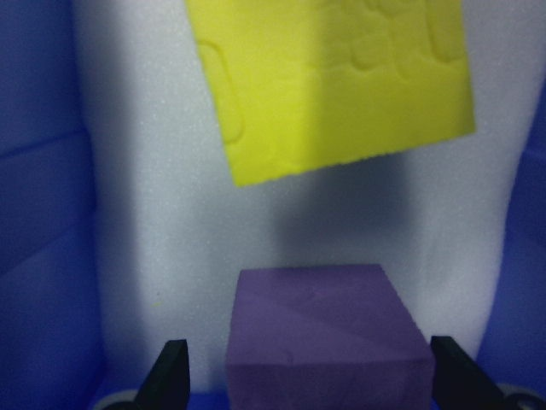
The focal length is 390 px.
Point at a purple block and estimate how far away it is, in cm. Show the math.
Pixel: (328, 334)
Edges: (229, 337), (423, 337)
Size in pixels = 423 - 229 = 194 px
Physical size ≈ 5.9 cm
Depth = focal length × physical size / size in pixels = 390 × 5.9 / 194 = 11.9 cm
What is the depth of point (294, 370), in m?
0.111
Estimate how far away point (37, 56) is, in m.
0.128
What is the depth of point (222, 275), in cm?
16.5
